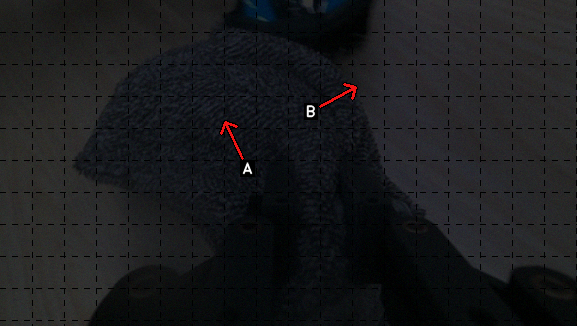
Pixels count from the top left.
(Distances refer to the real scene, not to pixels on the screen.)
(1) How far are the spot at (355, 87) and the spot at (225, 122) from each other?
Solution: About 7.5 cm
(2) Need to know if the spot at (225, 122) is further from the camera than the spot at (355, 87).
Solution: No
